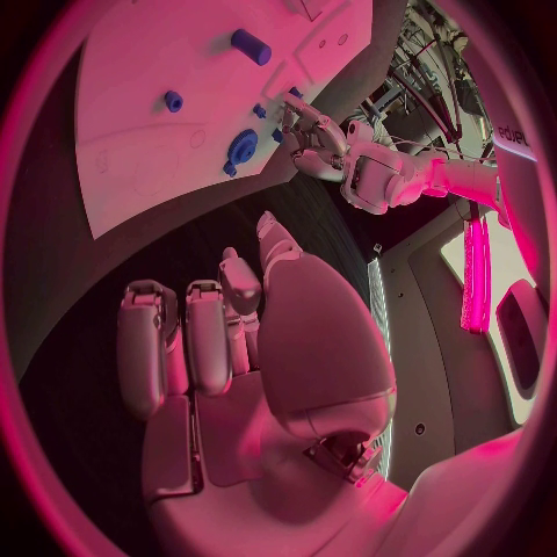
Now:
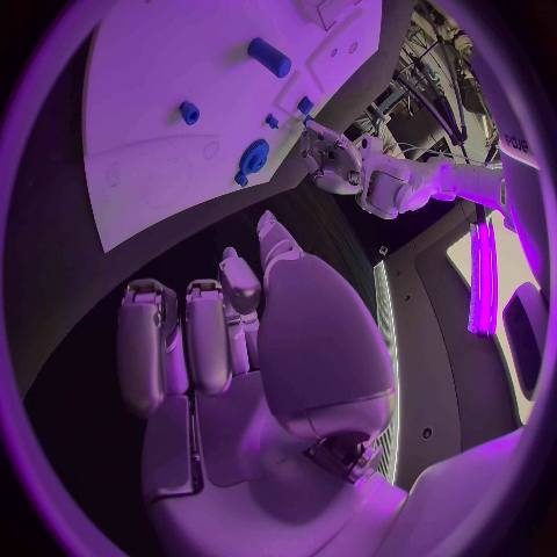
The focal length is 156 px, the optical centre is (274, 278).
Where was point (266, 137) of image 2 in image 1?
[254, 127]
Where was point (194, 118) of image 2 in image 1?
[177, 107]
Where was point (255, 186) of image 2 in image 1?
[246, 177]
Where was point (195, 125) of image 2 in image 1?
[179, 113]
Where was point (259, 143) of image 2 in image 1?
[247, 133]
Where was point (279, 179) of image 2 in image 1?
[270, 171]
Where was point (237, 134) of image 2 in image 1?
[224, 123]
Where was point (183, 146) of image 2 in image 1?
[170, 135]
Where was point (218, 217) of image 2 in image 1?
[208, 208]
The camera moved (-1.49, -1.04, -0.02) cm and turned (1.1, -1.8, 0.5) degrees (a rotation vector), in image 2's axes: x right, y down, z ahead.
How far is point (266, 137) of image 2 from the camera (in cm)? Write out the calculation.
Match in image 1: (254, 127)
Lens distortion: too large to triangulate
Estimated depth ≈ 22.9 cm
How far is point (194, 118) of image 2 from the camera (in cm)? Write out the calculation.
Match in image 1: (177, 107)
Lens distortion: too large to triangulate
Estimated depth ≈ 8.8 cm
